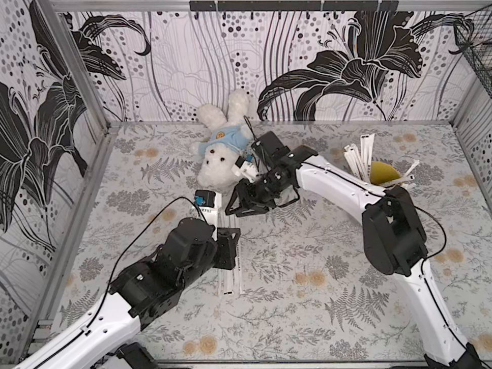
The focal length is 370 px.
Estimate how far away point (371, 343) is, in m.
0.811
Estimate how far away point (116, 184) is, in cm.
110.5
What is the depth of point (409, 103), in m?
1.231
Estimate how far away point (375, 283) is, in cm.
89.8
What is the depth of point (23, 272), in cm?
88.1
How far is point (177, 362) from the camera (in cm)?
80.2
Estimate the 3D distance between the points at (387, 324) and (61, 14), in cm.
110.2
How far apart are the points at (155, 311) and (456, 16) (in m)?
1.006
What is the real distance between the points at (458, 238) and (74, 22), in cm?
116.0
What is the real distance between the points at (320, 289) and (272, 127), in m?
0.554
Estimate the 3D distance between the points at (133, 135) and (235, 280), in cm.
60.5
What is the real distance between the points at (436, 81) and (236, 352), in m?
0.965
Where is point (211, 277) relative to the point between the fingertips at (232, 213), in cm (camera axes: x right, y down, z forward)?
-4.8, 15.2, -2.4
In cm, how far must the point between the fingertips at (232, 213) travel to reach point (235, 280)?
16.1
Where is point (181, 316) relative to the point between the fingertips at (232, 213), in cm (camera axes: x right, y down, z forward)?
-11.0, 22.5, -7.7
